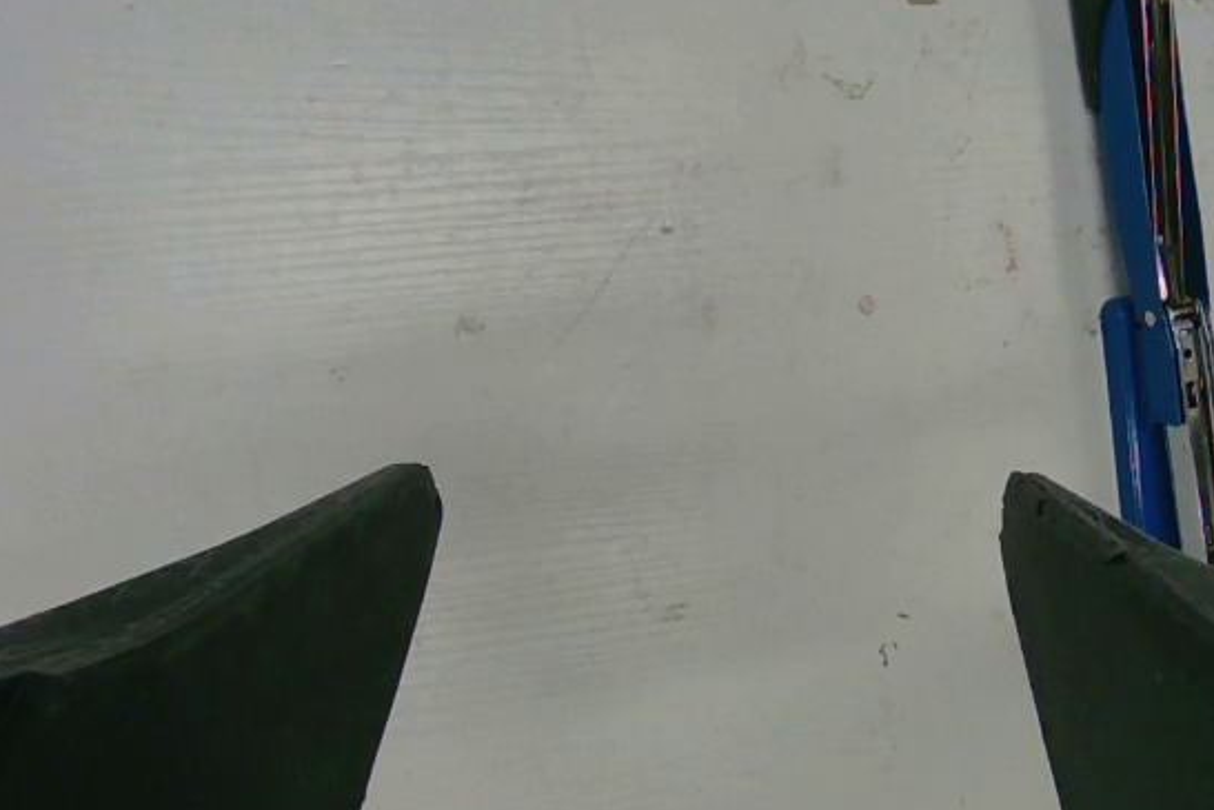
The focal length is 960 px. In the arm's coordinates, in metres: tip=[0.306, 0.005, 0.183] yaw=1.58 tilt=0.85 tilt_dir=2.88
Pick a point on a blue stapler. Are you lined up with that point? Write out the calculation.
Blue stapler: pixel (1157, 320)
Spot straight below the gripper: (578, 390)
Gap right in the picture ~ 0.209 m
Gap up in the picture ~ 0.024 m
Picture right, in the arm's axes = (cos(yaw), sin(yaw)) = (cos(1.58), sin(1.58)) = (-0.009, 1.000)
Picture up, in the arm's axes = (-sin(yaw), cos(yaw)) = (-1.000, -0.009)
Move = gap right * picture right + gap up * picture up = 0.209 * (-0.009, 1.000) + 0.024 * (-1.000, -0.009) = (-0.026, 0.209) m
New position = tip + move = (0.306, 0.005) + (-0.026, 0.209) = (0.280, 0.214) m
Length of the move = sqrt((-0.026)**2 + 0.209**2) = 0.211 m
Lined up (within 0.02 m)? 0.211 >= 0.02, so no
